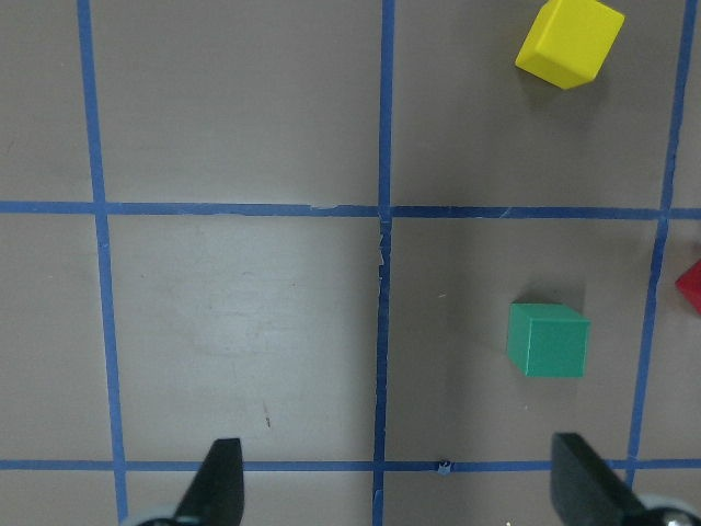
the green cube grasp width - 6cm
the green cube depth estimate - 40cm
